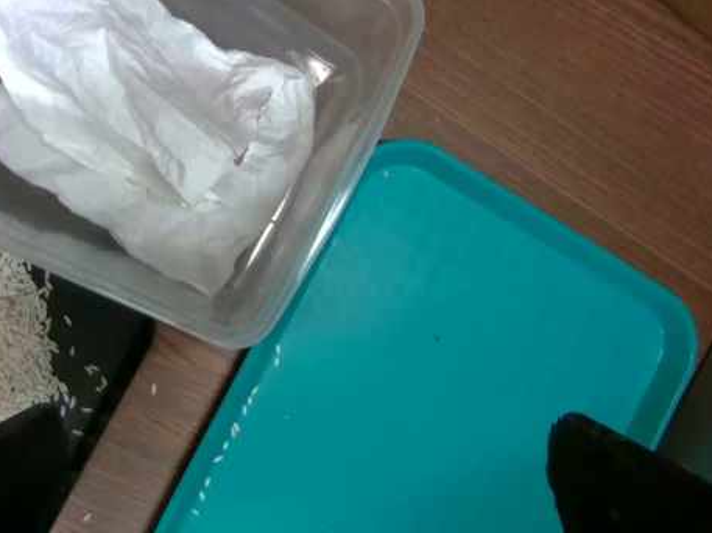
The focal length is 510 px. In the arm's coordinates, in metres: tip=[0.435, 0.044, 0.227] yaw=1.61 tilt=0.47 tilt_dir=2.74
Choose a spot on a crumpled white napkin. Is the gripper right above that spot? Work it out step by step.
Crumpled white napkin: at (155, 144)
Spot straight below the gripper: (242, 318)
Error right in the picture ~ -0.042 m
Error up in the picture ~ 0.083 m
Picture right, in the arm's axes = (cos(yaw), sin(yaw)) = (cos(1.61), sin(1.61)) = (-0.039, 0.999)
Picture up, in the arm's axes = (-sin(yaw), cos(yaw)) = (-0.999, -0.039)
Move = error right * picture right + error up * picture up = -0.042 * (-0.039, 0.999) + 0.083 * (-0.999, -0.039) = (-0.081, -0.045) m
Target = tip + move = (0.435, 0.044) + (-0.081, -0.045) = (0.354, -0.001) m
Distance to move = sqrt((-0.081)**2 + (-0.045)**2) = 0.093 m
Lined up (within 0.02 m)? 0.093 >= 0.02, so no
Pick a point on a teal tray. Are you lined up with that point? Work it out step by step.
Teal tray: at (465, 360)
Spot straight below the gripper: (242, 318)
Error right in the picture ~ 0.162 m
Error up in the picture ~ -0.047 m
Picture right, in the arm's axes = (cos(yaw), sin(yaw)) = (cos(1.61), sin(1.61)) = (-0.039, 0.999)
Picture up, in the arm's axes = (-sin(yaw), cos(yaw)) = (-0.999, -0.039)
Move = error right * picture right + error up * picture up = 0.162 * (-0.039, 0.999) + (-0.047) * (-0.999, -0.039) = (0.041, 0.164) m
Target = tip + move = (0.435, 0.044) + (0.041, 0.164) = (0.476, 0.208) m
Distance to move = sqrt(0.041**2 + 0.164**2) = 0.169 m
Lined up (within 0.02 m)? 0.169 >= 0.02, so no
